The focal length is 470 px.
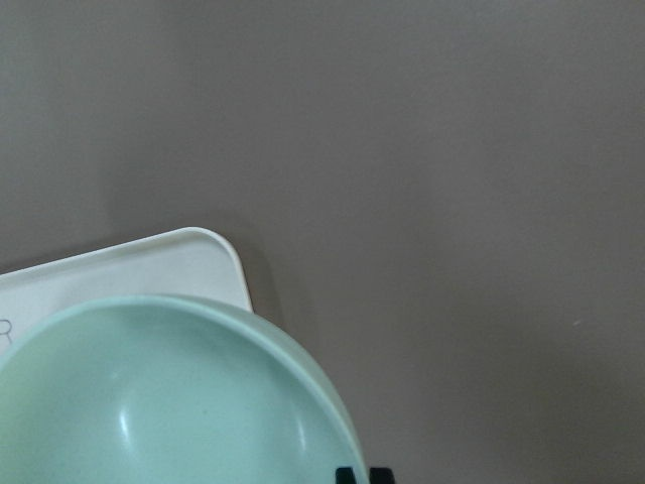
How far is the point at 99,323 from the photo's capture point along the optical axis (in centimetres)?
20.4

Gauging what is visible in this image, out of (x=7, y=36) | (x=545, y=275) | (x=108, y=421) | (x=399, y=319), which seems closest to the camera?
(x=108, y=421)

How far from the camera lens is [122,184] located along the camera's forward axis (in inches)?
13.49

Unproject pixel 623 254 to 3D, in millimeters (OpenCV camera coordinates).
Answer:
(175, 8, 272)

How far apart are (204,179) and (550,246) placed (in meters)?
0.23

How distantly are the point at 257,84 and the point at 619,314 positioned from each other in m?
0.27

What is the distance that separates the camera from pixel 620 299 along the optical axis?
274mm

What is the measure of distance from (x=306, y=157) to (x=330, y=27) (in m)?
0.08

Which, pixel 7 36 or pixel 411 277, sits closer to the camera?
pixel 411 277

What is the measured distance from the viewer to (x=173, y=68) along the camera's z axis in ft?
1.07

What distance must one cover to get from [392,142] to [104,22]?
0.23 metres

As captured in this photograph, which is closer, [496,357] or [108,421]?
[108,421]

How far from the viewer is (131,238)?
34.6cm

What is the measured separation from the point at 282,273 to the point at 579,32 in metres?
0.23

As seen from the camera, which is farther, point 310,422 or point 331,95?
point 331,95

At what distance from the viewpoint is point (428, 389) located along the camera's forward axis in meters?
0.30

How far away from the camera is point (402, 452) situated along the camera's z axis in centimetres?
31.3

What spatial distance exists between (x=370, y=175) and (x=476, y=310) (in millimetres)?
108

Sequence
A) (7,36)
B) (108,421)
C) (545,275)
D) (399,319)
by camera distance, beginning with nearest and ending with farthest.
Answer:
(108,421), (545,275), (399,319), (7,36)

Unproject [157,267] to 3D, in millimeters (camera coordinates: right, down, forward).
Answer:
(-121, 20, 341)

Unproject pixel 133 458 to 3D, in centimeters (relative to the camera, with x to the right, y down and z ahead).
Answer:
(-8.4, 9.6, 20.4)

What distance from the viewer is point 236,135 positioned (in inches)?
12.57

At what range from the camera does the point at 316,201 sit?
0.31 metres
